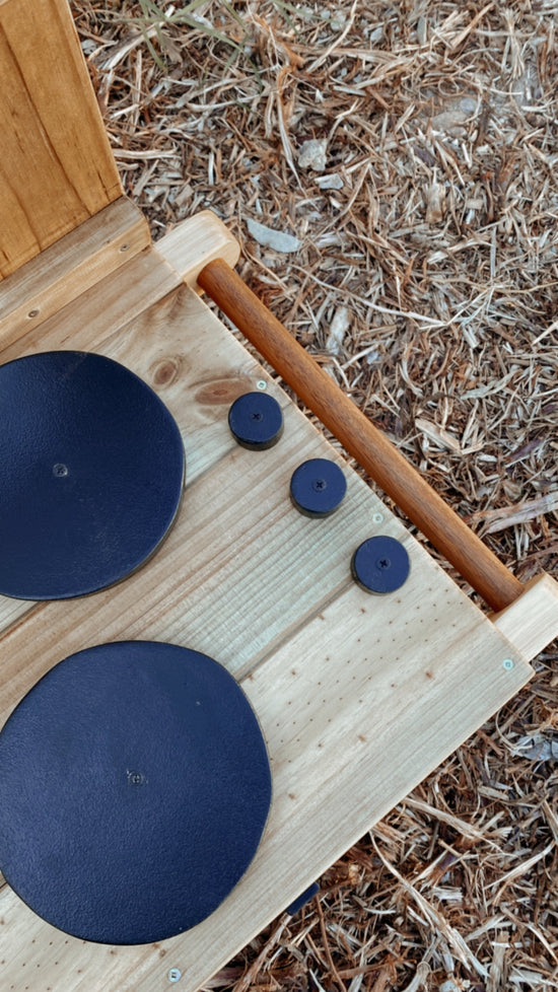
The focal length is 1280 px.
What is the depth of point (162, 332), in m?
0.901
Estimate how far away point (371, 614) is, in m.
0.852
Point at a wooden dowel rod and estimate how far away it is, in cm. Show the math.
Position in the image: (362, 438)
Opposite edges: (204, 268), (511, 599)
Apparent size = √((511 − 204)² + (599 − 268)²) = 451 px
Real size ≈ 31.0 cm
Depth = focal length × real size / apparent size = 1280 × 31.0 / 451 = 88.0 cm
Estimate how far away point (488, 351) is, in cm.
118.6
